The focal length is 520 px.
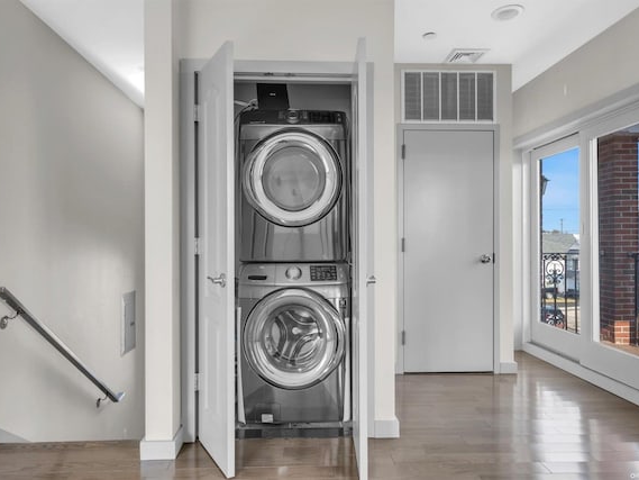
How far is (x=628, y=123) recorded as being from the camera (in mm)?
3670

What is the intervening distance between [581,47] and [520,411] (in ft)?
9.20

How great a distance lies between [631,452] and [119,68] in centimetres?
446

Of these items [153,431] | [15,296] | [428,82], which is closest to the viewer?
[153,431]

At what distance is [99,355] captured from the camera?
14.8 feet

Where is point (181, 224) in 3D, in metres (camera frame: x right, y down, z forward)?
(-0.76, -0.09, 2.84)

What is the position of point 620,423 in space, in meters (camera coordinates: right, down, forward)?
(1.82, 1.11, 3.18)

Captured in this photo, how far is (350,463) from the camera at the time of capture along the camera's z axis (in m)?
2.58

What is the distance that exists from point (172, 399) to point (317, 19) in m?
2.20

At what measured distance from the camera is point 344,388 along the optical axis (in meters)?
3.04

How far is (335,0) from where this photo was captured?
293cm

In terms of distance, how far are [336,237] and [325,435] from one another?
1.13 metres

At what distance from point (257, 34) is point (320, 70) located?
40 centimetres

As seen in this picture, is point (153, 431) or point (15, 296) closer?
point (153, 431)

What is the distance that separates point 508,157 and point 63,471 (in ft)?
12.6

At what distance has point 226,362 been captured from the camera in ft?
8.13

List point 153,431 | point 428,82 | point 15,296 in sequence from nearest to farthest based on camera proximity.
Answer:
1. point 153,431
2. point 15,296
3. point 428,82

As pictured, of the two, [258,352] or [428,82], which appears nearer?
[258,352]

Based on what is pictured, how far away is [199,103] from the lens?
286 cm

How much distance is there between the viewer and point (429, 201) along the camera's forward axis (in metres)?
4.38

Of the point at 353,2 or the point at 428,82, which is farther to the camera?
the point at 428,82

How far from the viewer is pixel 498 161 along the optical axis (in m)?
4.38

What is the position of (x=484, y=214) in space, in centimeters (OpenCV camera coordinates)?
(139, -22, 440)
